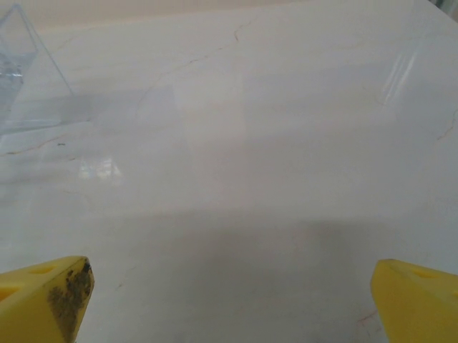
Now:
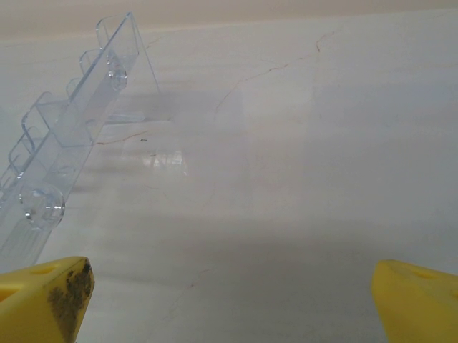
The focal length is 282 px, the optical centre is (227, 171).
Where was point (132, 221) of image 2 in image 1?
[53, 230]
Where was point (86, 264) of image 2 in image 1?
on the gripper
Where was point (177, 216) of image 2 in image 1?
[101, 218]
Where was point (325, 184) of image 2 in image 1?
[248, 166]
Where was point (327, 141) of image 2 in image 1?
[247, 126]
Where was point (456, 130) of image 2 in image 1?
[358, 104]
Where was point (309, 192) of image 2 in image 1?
[233, 176]
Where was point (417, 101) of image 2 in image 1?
[325, 81]
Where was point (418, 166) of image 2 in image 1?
[328, 140]
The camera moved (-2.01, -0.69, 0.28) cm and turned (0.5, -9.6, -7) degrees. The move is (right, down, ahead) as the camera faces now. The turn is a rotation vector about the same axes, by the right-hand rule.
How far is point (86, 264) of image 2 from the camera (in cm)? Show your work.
Same point in image 1: it moves with the camera, so can't triangulate
Depth by eye: about 9.2 cm
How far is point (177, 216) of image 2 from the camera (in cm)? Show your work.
Same point in image 1: (101, 218)
Lens distortion: small
With the camera's turn undone = (101, 218) rotated by (-0.5, 9.6, 7) degrees = (149, 206)
Disparity in x = 149 - 177 = -28 px
Pixels from centre = 149 - 227 = -78 px
Depth = (focal length * move right - pixels from centre * move ahead) / disparity = (282 * (-2.01) - (-78) * 0.28) / (-28) = (-566.82 - (-21.84)) / (-28) = -544.98 / (-28) = 19.5 cm
